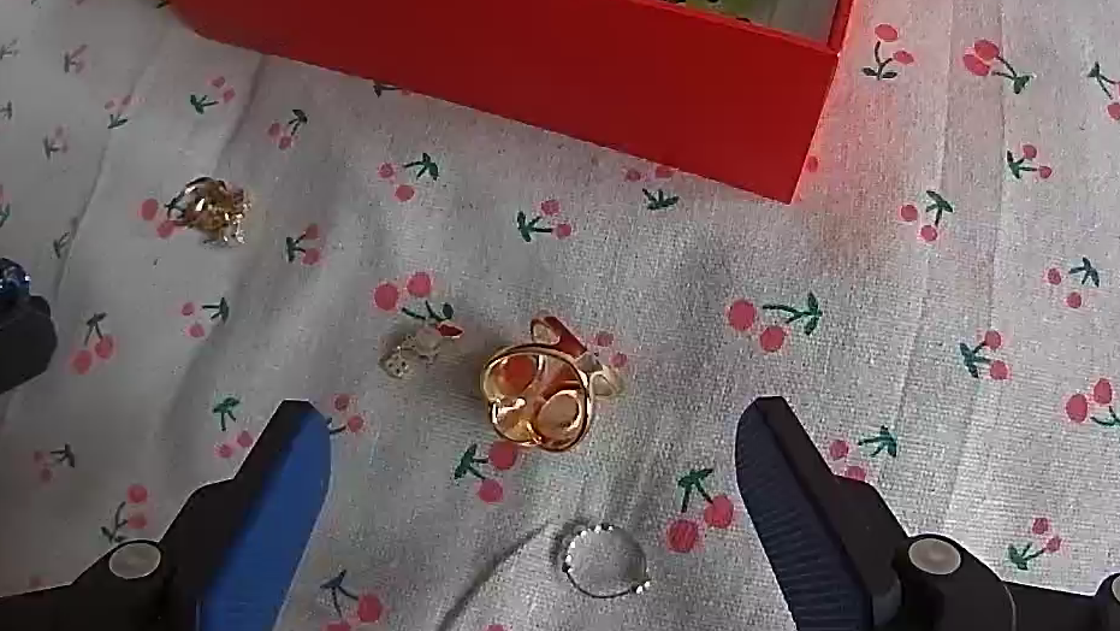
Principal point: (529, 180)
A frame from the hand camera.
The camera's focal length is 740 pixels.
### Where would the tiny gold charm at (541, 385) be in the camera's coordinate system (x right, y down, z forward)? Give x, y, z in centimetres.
(0.1, 3.3, 14.5)

